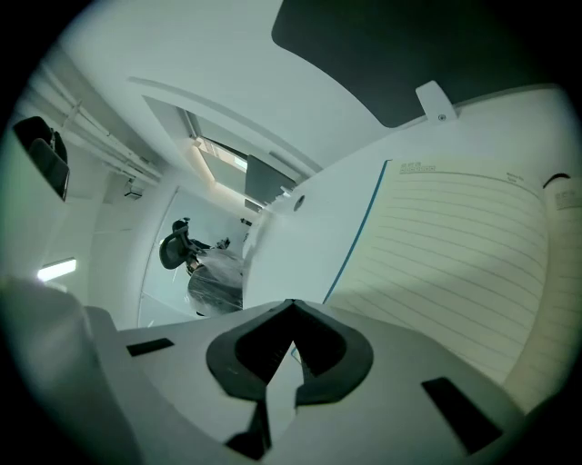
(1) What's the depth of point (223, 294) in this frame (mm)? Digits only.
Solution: 623
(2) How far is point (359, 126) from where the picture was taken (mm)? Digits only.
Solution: 293
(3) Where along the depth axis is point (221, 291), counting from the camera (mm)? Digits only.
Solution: 624
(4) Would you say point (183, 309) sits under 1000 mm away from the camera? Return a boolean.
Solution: false
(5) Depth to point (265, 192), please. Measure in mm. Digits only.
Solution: 942
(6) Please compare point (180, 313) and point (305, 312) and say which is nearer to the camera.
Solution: point (305, 312)
